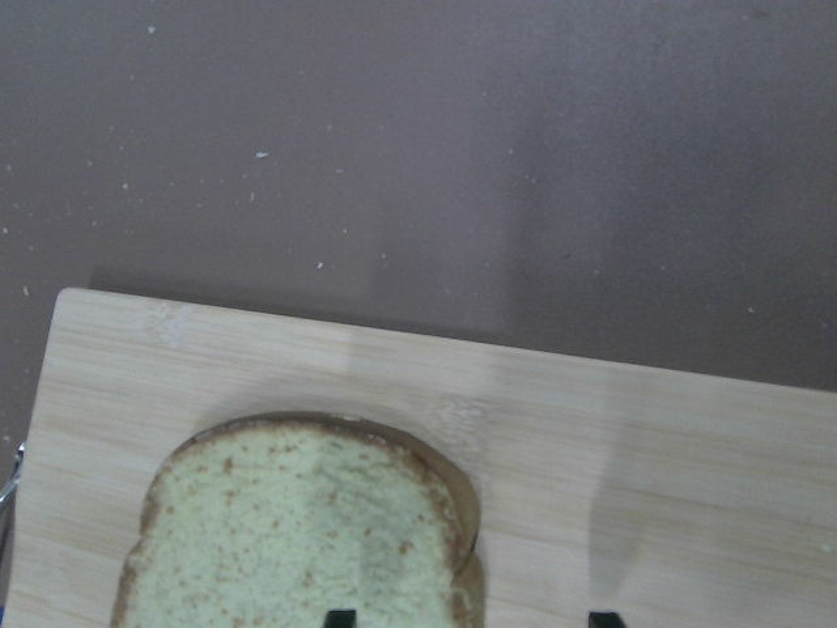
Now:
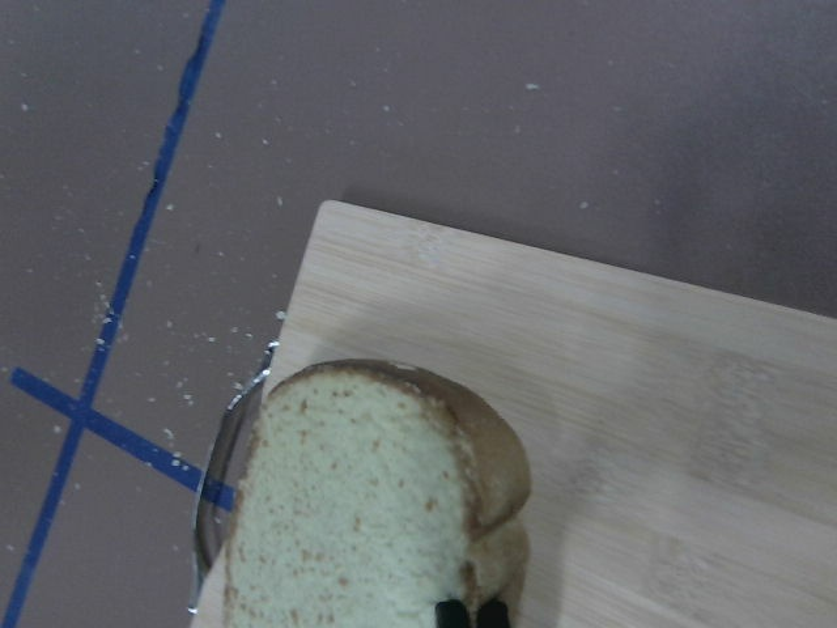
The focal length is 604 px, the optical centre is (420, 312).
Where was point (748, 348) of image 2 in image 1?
[463, 388]
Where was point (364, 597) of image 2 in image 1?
out of view
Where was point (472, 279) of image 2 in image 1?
[213, 353]
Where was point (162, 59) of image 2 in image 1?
out of view
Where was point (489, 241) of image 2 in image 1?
[226, 313]
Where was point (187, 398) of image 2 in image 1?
out of view
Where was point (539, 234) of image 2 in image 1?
[282, 298]
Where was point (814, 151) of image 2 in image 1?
[506, 196]
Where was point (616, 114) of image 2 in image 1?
[338, 176]
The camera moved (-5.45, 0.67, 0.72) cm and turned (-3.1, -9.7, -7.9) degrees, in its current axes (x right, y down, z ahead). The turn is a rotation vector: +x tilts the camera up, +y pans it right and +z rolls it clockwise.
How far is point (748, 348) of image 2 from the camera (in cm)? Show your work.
Same point in image 1: (463, 388)
Lens distortion: small
Without the rotation = (463, 388) rotated by (3.1, 9.7, 7.9) degrees = (558, 369)
Shift in x = 558 - 748 = -190 px
Pixels from centre = 558 - 420 = 138 px
Depth = (focal length * move right - pixels from centre * move ahead) / shift = (604 * (-5.45) - 138 * 0.72) / (-190) = (-3291.8 - 99.36) / (-190) = -3391.16 / (-190) = 17.8 cm
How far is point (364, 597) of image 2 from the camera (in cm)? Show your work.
Same point in image 1: out of view, so can't triangulate
Depth by eye ~ 16.2 cm
